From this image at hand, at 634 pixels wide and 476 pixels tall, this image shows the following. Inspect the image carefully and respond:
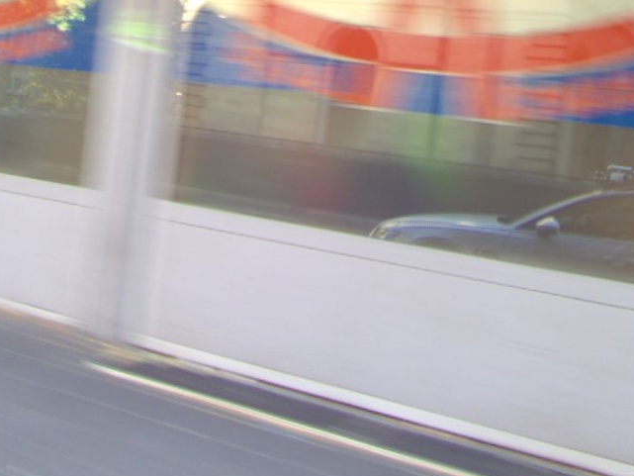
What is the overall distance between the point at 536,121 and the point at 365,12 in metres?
1.01

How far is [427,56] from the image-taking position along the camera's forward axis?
4795 millimetres

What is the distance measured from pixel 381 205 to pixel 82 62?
1918 millimetres

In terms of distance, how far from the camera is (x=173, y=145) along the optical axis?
544 cm

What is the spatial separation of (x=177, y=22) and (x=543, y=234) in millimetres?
2247

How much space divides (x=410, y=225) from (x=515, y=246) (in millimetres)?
1004

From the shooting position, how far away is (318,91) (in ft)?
16.5

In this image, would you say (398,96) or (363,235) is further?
(363,235)

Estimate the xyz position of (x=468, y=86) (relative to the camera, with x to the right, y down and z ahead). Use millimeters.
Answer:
(706, -693, 4691)

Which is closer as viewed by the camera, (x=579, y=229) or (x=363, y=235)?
(x=579, y=229)

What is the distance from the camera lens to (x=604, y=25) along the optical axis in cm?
446

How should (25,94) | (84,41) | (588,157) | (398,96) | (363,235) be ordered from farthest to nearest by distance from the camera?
(25,94), (84,41), (363,235), (398,96), (588,157)

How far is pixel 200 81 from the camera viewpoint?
529cm

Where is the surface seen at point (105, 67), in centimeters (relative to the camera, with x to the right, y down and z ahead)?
(-123, -94, 551)

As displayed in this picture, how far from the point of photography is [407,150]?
5722 mm

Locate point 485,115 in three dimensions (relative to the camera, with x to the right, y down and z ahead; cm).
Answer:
(78, -56, 469)

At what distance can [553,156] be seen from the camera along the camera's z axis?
4.53 m

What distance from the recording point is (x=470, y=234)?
15.7ft

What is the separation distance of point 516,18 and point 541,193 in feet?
2.56

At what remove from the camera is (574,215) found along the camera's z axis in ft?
14.9

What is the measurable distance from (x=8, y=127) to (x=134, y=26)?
5.10m

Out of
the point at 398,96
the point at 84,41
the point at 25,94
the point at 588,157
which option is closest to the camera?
the point at 588,157

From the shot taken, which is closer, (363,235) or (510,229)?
(510,229)
